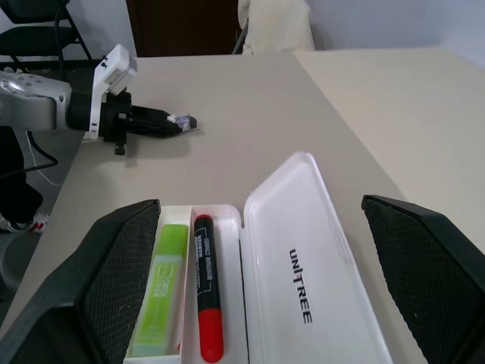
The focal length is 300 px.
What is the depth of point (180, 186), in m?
0.343
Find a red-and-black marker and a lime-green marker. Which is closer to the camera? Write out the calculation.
Red-and-black marker: at (206, 265), depth ≈ 24.6 cm
Lime-green marker: at (154, 330), depth ≈ 21.0 cm
Compare the depths: 21.0 < 24.6
Closer to the camera: lime-green marker
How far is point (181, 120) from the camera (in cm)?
40.5
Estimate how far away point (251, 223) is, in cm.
27.0
